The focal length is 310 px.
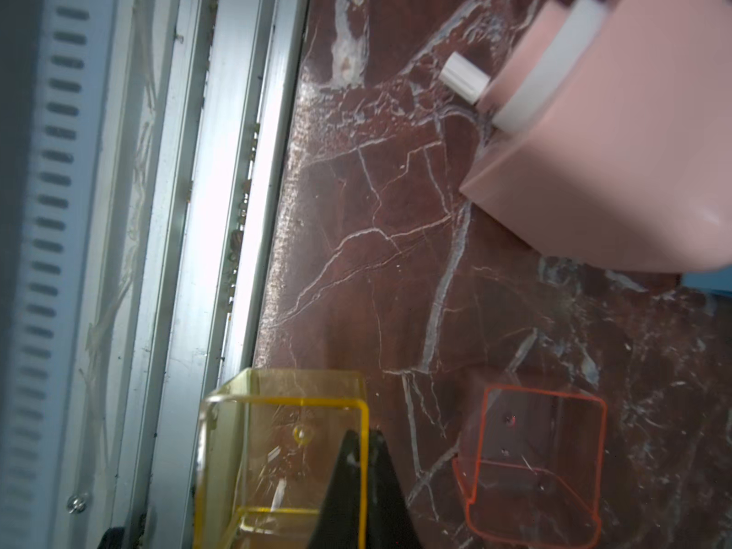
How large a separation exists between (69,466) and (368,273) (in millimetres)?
192

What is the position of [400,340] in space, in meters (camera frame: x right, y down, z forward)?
(0.018, 0.032, 0.161)

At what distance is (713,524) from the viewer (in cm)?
16.3

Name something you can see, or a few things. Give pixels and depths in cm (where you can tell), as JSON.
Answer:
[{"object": "orange tray", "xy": [537, 456], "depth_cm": 16.3}, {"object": "clear yellow tray", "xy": [278, 428]}]

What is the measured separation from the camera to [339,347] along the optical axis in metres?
0.162

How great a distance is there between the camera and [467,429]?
16.3cm

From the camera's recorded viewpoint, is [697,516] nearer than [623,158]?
No

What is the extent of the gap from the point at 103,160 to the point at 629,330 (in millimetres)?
278

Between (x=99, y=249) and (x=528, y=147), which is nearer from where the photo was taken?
(x=528, y=147)

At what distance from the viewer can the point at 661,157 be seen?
76 millimetres

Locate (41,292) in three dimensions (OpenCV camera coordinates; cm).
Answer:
(-17.4, 0.9, 16.1)

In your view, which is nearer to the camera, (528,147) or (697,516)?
(528,147)

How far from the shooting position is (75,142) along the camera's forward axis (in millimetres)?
154

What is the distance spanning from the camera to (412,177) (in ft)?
0.507

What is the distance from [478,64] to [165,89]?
156mm

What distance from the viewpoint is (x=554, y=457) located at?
163 millimetres

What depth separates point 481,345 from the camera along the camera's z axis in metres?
0.160

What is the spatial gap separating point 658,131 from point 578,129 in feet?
0.059
